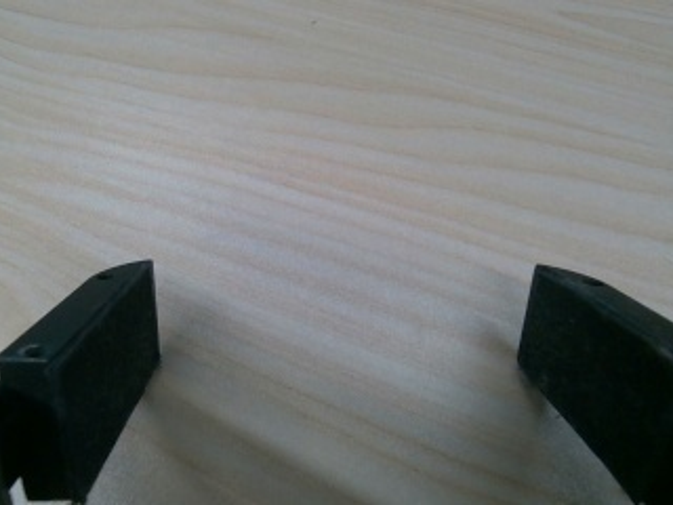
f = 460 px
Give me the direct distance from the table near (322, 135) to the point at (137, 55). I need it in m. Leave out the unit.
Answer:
0.069
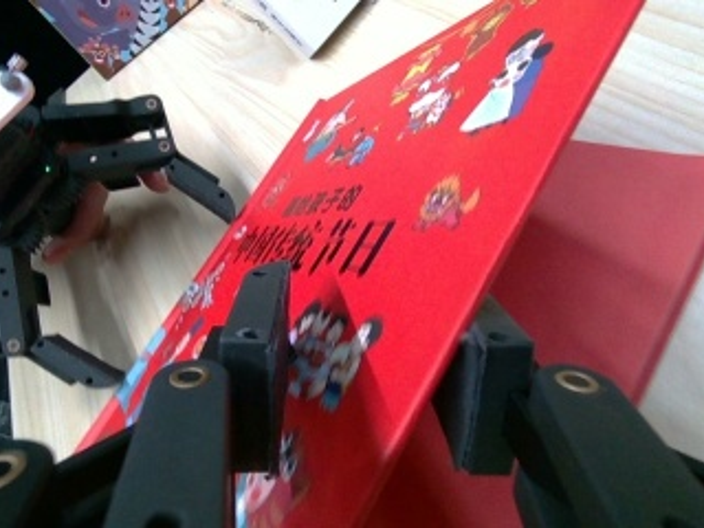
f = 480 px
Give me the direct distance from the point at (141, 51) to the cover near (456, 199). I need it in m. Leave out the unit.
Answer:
0.420
